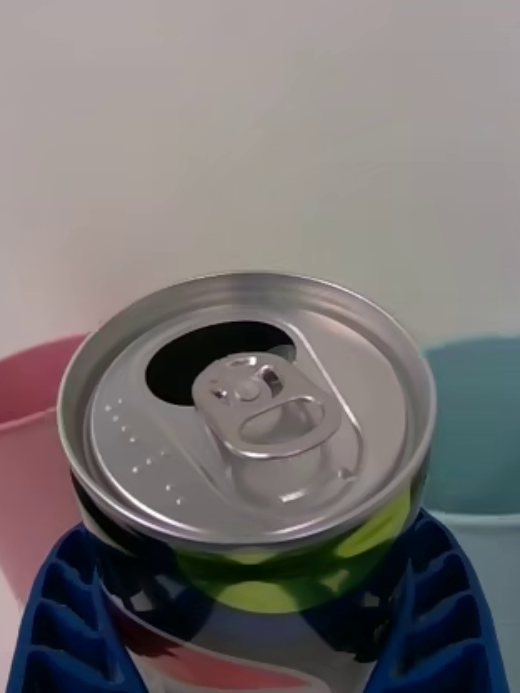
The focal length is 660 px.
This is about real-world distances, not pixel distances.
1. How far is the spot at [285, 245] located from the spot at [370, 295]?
around 6.6 cm
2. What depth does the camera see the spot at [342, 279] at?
around 42.4 cm
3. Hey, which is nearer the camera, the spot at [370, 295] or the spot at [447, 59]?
the spot at [447, 59]
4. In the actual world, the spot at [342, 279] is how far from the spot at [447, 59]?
around 14.6 cm
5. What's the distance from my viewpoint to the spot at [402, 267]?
around 39.8 cm
